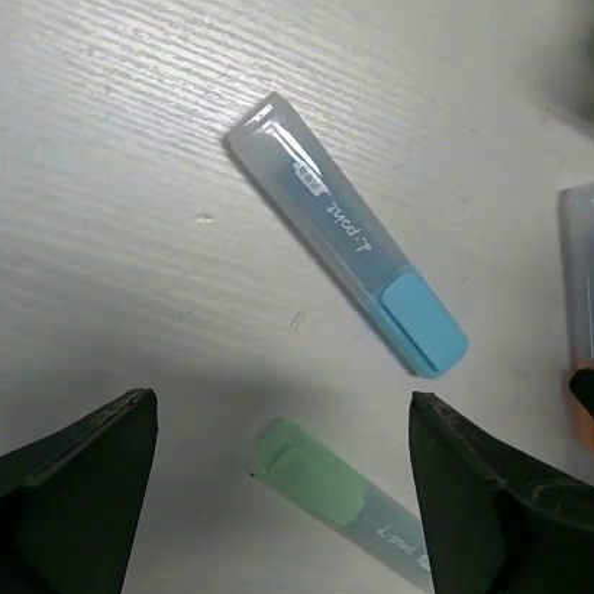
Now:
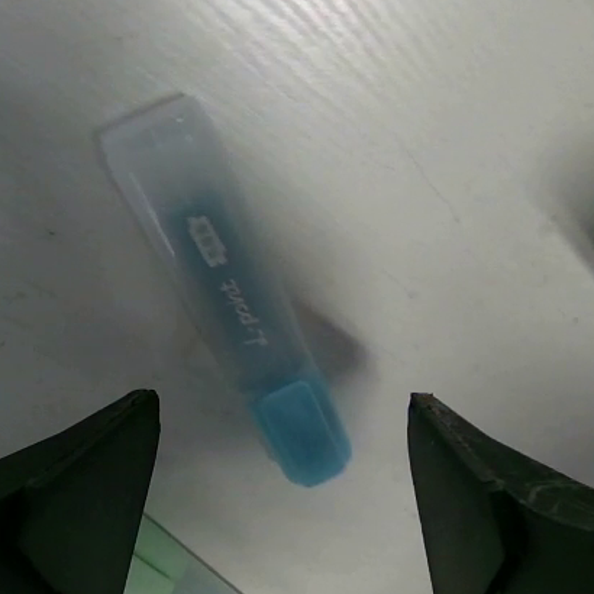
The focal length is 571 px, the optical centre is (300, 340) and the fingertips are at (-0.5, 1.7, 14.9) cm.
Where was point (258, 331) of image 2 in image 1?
[363, 239]
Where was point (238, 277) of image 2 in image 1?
[337, 202]
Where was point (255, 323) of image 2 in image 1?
[359, 233]
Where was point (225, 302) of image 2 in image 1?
[332, 220]
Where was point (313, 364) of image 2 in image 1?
[409, 262]
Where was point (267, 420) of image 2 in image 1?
[389, 315]
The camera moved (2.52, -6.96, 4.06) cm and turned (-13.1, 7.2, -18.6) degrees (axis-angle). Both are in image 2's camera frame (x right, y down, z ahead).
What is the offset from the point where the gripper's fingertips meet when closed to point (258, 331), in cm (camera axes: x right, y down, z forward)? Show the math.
In image 1: (363, 239)
Lens distortion: small
With the camera's turn undone = (363, 239) rotated by (13.1, -7.2, 18.6) degrees = (346, 116)
Shift in y = 116 − 331 = -215 px
Pixels from centre = 116 − 340 = -224 px
Depth = (focal length × move down − pixels from centre × move ahead) / shift = (571 × (-6.96) − (-224) × 4.06) / (-215) = (-3974.16 − (-909.44)) / (-215) = -3064.72 / (-215) = 14.3 cm
Right of the camera = (x − centre x) × depth / focal length = (258 − 300) × 14.3 / 571 = -1.1 cm
Down from the camera = (y − centre y) × depth / focal length = (331 − 340) × 14.3 / 571 = -0.2 cm
From the fingertips = (right, down, depth) − fingertips = (-1.1, -0.2, 14.3) − (-0.5, 1.7, 14.9) = (-0.6, -1.9, -0.6) cm
Between the fingers? maybe
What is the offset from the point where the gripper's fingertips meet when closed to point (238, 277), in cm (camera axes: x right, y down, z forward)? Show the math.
In image 1: (337, 202)
Lens distortion: small
With the camera's turn undone = (337, 202) rotated by (13.1, -7.2, 18.6) degrees = (334, 66)
Shift in y = 66 − 277 = -211 px
Pixels from centre = 66 − 340 = -274 px
Depth = (focal length × move down − pixels from centre × move ahead) / shift = (571 × (-6.96) − (-274) × 4.06) / (-211) = (-3974.16 − (-1112.44)) / (-211) = -2861.72 / (-211) = 13.6 cm
Right of the camera = (x − centre x) × depth / focal length = (238 − 300) × 13.6 / 571 = -1.5 cm
Down from the camera = (y − centre y) × depth / focal length = (277 − 340) × 13.6 / 571 = -1.5 cm
From the fingertips = (right, down, depth) − fingertips = (-1.5, -1.5, 13.6) − (-0.5, 1.7, 14.9) = (-1.0, -3.2, -1.3) cm
Between the fingers? no
